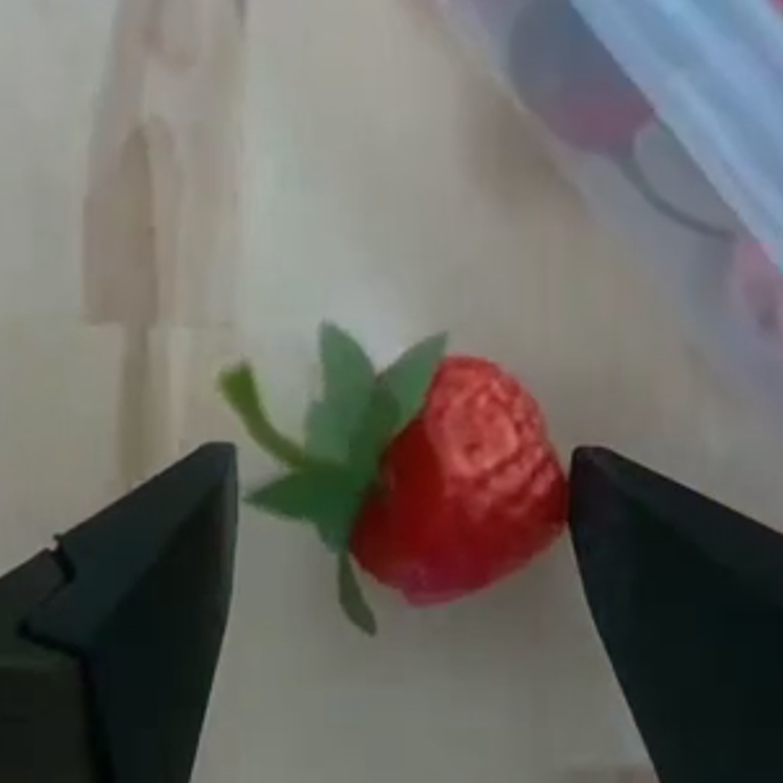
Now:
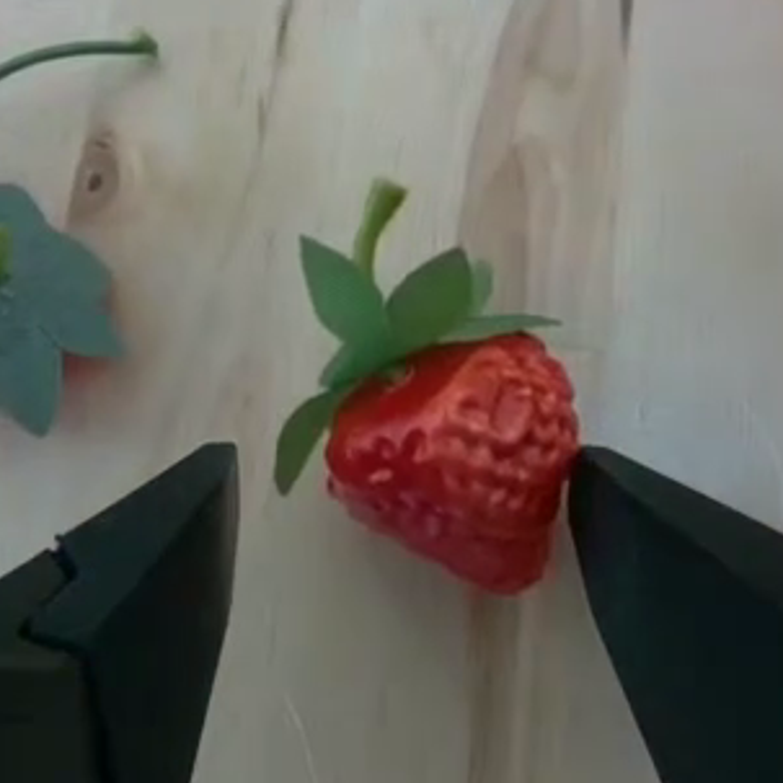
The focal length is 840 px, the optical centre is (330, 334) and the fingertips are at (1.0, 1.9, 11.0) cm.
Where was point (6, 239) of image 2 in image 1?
out of view
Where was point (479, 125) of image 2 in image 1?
[101, 107]
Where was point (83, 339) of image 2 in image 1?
out of view
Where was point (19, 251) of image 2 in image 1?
out of view
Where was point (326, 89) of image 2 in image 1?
out of view
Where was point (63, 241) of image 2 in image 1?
out of view
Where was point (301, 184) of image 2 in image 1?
out of view
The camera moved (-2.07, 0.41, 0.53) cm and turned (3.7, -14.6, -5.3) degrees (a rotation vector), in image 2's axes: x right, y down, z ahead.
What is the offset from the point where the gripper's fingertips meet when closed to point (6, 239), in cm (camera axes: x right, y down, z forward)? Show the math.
In image 1: out of view, so can't triangulate
Estimated depth: about 11.0 cm
Right of the camera = (x - centre x) * depth / focal length = (6 - 330) * 11.0 / 840 = -4.2 cm
Down from the camera = (y - centre y) * depth / focal length = (239 - 334) * 11.0 / 840 = -1.2 cm
Offset = (right, down, depth) - fingertips = (-4.2, -1.2, 11.0) - (1.0, 1.9, 11.0) = (-5.2, -3.1, 0.0) cm
Between the fingers? no
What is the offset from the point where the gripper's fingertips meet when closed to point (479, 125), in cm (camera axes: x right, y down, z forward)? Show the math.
In image 1: (101, 107)
Lens distortion: small
With the camera's turn undone = (101, 107) rotated by (-3.7, 14.6, 5.3) degrees = (340, 161)
Shift in x = 340 - 479 = -139 px
Pixels from centre = 340 - 330 = 10 px
Depth = (focal length * move right - pixels from centre * move ahead) / shift = (840 * (-2.07) - 10 * 0.53) / (-139) = (-1738.8 - 5.3) / (-139) = -1744.1 / (-139) = 12.5 cm
Right of the camera = (x - centre x) * depth / focal length = (479 - 330) * 12.5 / 840 = 2.2 cm
Down from the camera = (y - centre y) * depth / focal length = (125 - 334) * 12.5 / 840 = -3.1 cm
Offset = (right, down, depth) - fingertips = (2.2, -3.1, 12.5) - (1.0, 1.9, 11.0) = (1.2, -5.0, 1.5) cm
Between the fingers? no
